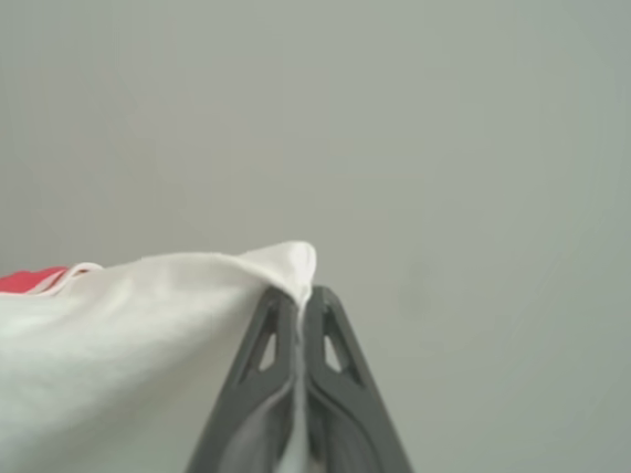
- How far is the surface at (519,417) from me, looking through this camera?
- I'd estimate 423 mm.
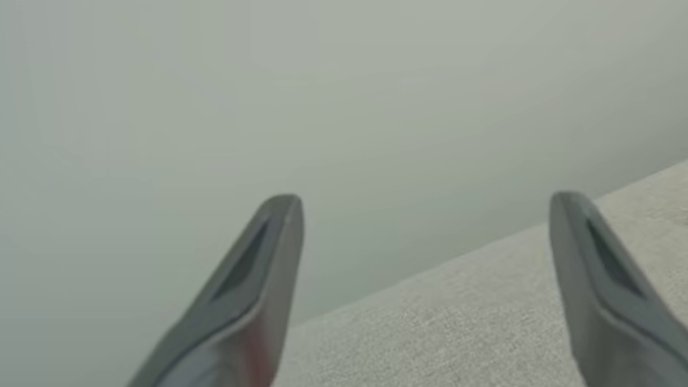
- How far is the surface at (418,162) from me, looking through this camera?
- I'd estimate 620 mm.
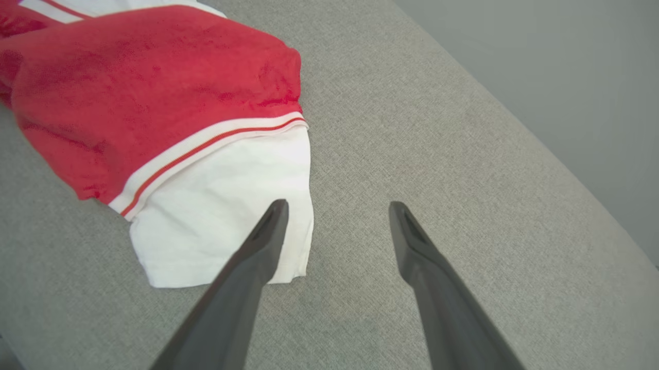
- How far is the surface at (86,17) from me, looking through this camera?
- I'd estimate 169 mm.
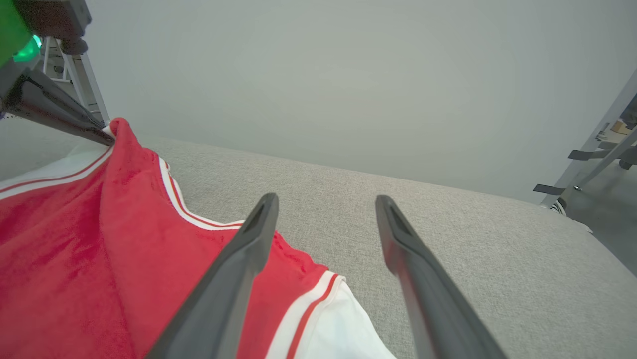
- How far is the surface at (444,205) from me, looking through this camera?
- I'd estimate 317 mm.
